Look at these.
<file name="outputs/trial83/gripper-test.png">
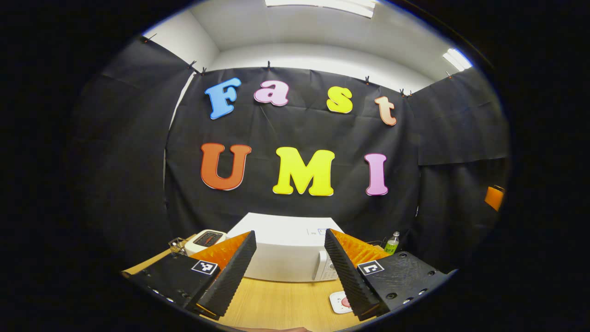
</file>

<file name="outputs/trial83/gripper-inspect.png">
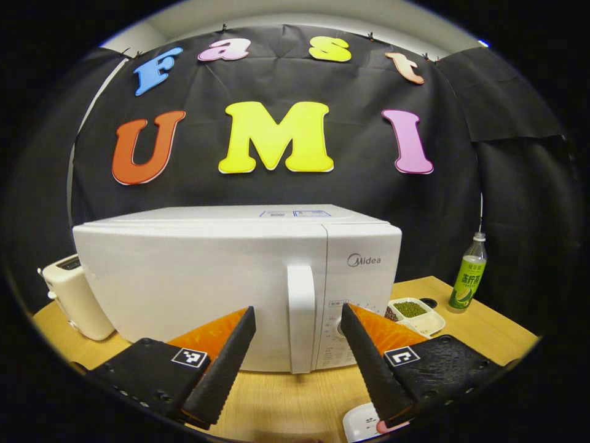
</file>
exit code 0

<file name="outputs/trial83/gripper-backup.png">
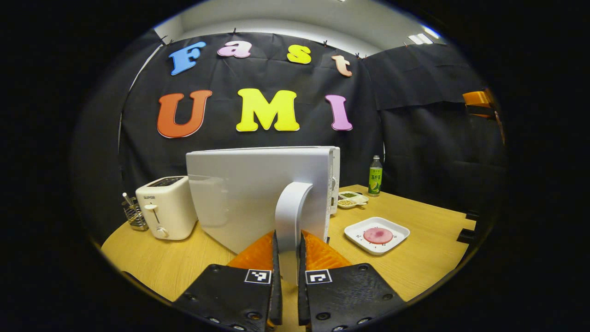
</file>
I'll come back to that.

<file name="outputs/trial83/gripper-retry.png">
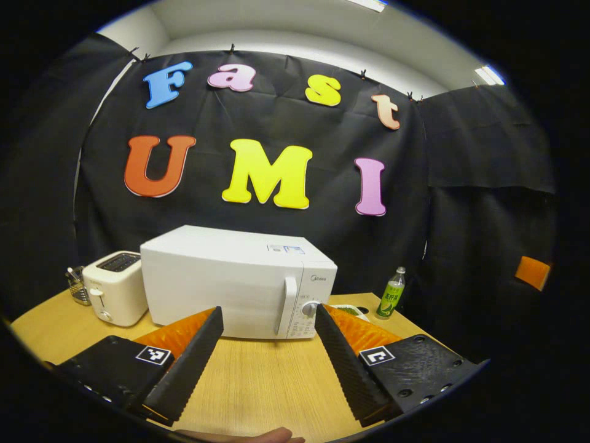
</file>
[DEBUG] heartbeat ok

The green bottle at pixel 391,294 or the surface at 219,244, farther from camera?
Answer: the green bottle at pixel 391,294
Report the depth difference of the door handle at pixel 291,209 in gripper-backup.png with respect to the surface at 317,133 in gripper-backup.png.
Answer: about -72.0 centimeters
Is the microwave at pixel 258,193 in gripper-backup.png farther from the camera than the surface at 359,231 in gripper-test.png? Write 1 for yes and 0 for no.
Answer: 0
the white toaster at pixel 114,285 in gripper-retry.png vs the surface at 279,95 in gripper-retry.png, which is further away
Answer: the surface at 279,95 in gripper-retry.png
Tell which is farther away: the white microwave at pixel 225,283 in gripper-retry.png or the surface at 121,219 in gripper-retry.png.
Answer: the surface at 121,219 in gripper-retry.png
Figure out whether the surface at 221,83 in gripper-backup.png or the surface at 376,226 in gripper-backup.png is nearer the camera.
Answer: the surface at 376,226 in gripper-backup.png
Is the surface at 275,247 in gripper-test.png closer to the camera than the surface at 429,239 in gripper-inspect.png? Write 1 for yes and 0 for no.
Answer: 1
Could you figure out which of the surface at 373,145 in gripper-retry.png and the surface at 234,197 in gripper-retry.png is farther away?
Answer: the surface at 373,145 in gripper-retry.png
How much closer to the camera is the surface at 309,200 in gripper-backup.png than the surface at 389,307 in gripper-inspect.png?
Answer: 21.9 centimeters
